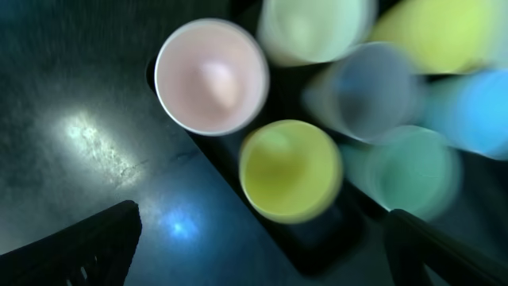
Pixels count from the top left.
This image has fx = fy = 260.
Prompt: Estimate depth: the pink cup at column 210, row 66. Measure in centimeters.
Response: 20.4cm.

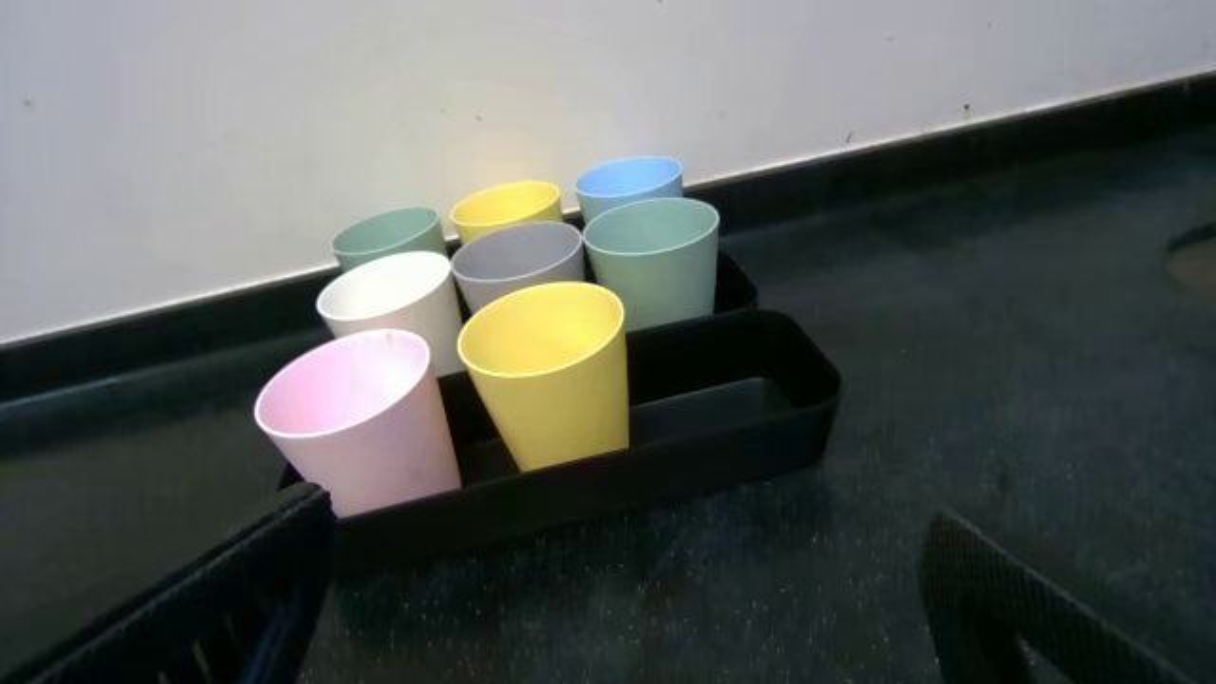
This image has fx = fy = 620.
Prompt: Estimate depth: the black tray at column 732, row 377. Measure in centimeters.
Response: 34.5cm.

